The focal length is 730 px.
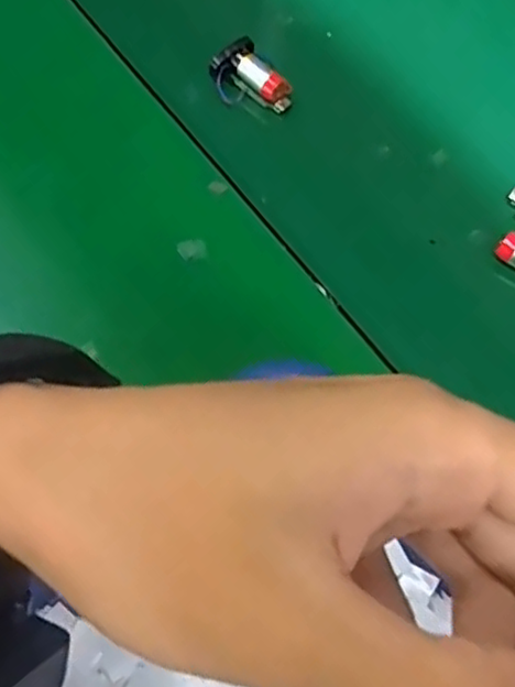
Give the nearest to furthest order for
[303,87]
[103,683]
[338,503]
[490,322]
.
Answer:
[338,503] < [103,683] < [490,322] < [303,87]

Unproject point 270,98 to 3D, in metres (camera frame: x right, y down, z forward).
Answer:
(0.008, -0.147, 0.431)

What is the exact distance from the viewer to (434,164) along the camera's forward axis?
0.43 meters

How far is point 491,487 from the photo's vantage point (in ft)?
0.43

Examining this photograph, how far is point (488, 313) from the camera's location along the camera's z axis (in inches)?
15.94

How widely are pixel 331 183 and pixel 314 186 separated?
11 millimetres

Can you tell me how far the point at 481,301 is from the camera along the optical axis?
0.41 metres

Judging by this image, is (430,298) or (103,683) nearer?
(103,683)

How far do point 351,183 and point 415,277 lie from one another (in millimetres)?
67

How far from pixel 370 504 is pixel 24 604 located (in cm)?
9.2

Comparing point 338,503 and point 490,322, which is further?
point 490,322

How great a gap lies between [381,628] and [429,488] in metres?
0.03

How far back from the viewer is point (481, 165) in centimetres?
42.5

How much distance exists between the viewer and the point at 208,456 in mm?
133

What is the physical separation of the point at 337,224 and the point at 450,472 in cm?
29.4

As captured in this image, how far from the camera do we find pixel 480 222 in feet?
1.35

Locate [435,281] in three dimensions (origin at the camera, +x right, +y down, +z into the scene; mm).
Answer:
(101, -35, 410)

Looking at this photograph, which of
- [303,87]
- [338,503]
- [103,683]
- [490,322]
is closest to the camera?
[338,503]

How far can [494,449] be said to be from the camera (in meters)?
0.13

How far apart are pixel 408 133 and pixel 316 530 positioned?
0.35 metres

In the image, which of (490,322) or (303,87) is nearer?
(490,322)

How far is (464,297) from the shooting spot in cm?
40.8

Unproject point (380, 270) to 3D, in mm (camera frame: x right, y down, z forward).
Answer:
(70, -42, 413)
